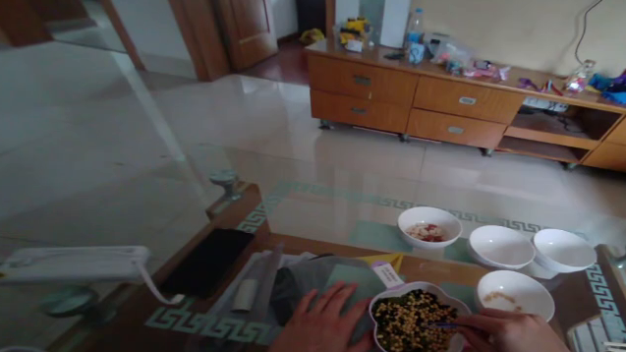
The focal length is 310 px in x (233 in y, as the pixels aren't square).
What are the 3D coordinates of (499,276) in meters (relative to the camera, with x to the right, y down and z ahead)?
(0.280, 0.198, 0.389)

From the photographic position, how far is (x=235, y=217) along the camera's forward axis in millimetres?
780

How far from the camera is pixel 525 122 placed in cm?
168.7

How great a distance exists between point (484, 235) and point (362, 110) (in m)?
1.382

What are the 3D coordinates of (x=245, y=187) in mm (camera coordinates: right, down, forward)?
(-156, 45, 853)

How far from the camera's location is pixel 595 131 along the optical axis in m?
1.595

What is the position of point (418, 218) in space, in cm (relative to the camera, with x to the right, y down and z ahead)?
(19.0, 9.8, 54.0)

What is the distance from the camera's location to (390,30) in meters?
1.783

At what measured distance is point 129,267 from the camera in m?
0.488

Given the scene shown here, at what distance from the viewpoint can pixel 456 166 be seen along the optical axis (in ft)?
5.915

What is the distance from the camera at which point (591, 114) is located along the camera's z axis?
5.478 ft

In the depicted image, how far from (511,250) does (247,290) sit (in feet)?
2.104

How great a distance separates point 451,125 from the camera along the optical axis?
161.0 centimetres

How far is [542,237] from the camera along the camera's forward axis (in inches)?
18.70
